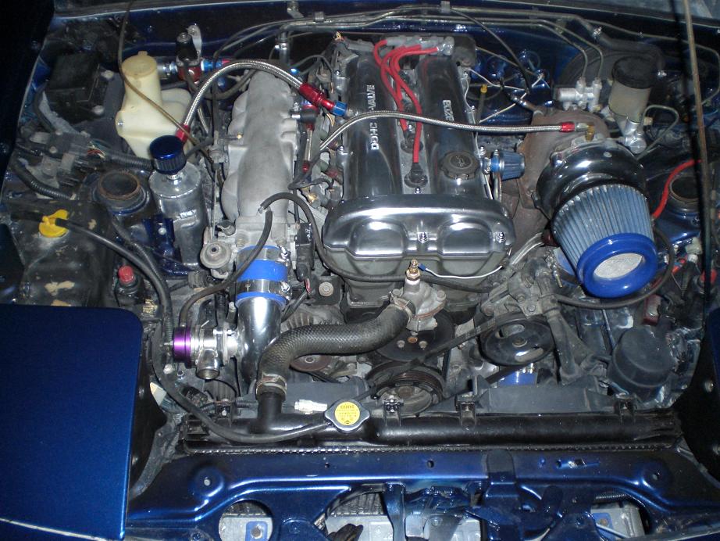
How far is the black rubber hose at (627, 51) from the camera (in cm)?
145.3
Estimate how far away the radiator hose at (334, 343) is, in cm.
117.2
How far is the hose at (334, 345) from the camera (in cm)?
117.2
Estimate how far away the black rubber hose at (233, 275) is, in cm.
124.8
